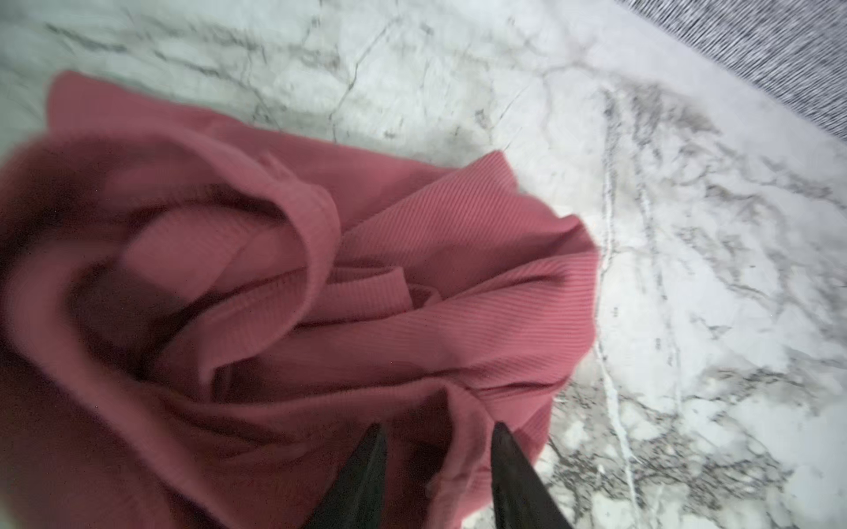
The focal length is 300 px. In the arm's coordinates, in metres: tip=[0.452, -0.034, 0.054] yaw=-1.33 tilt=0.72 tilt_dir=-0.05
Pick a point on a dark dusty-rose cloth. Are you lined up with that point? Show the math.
Dark dusty-rose cloth: at (260, 291)
Spot straight below the gripper: (433, 442)
Offset right in the image: about -0.053 m
Offset up in the image: about 0.044 m
Image right, in the arm's axes = (cos(yaw), sin(yaw)) = (cos(-1.33), sin(-1.33)) = (0.238, -0.971)
Image up, in the arm's axes = (-sin(yaw), cos(yaw)) = (0.971, 0.238)
Move = offset right * image right + offset up * image up = -0.053 * (0.238, -0.971) + 0.044 * (0.971, 0.238) = (0.030, 0.062) m
Goal = tip + move = (0.452, -0.034) + (0.030, 0.062) = (0.482, 0.028) m
Distance to move = sqrt(0.030^2 + 0.062^2) = 0.069 m
Lined up (within 0.02 m)? 0.069 >= 0.02, so no
